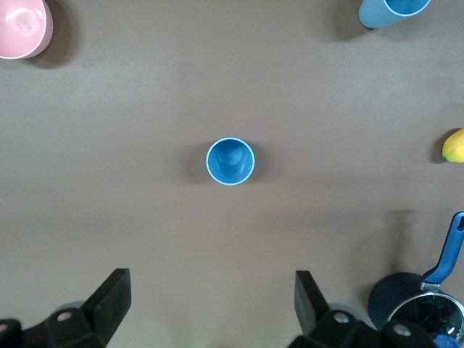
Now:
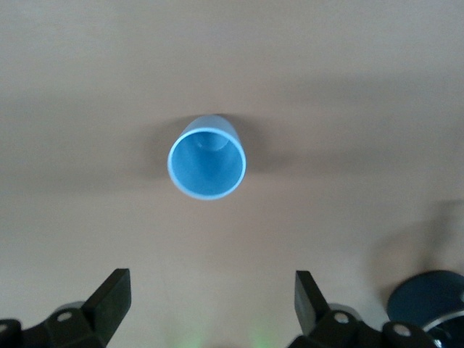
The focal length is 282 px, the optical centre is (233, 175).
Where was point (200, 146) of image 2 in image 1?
[221, 160]
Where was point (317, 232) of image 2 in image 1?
[305, 233]
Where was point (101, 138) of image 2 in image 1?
[154, 153]
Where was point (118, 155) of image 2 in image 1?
[164, 166]
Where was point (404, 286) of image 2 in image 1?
[379, 286]
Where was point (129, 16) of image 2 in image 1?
[184, 77]
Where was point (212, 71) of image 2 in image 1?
[232, 111]
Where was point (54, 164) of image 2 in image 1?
[118, 171]
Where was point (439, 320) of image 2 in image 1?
[404, 304]
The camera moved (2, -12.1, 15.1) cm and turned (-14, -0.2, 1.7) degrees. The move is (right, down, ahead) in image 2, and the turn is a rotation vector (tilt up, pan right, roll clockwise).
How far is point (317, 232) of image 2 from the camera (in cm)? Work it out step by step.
Match in image 1: (305, 233)
Lens distortion: small
Without the rotation = (305, 233) rotated by (14, 0.2, -1.7) degrees = (305, 161)
Disparity in y = 161 - 232 = -71 px
Pixels from centre = 161 - 175 = -14 px
Depth = (focal length × move down - pixels from centre × move ahead) / disparity = (282 × (-12.1) - (-14) × 15.1) / (-71) = (-3412.2 - (-211.4)) / (-71) = -3200.8 / (-71) = 45.1 cm
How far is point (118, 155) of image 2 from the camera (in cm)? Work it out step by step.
Match in image 1: (164, 166)
Lens distortion: small
Without the rotation = (164, 166) rotated by (14, 0.2, -1.7) degrees = (161, 97)
Disparity in y = 97 - 155 = -58 px
Pixels from centre = 97 - 175 = -78 px
Depth = (focal length × move down - pixels from centre × move ahead) / disparity = (282 × (-12.1) - (-78) × 15.1) / (-58) = (-3412.2 - (-1177.8)) / (-58) = -2234.4 / (-58) = 38.5 cm
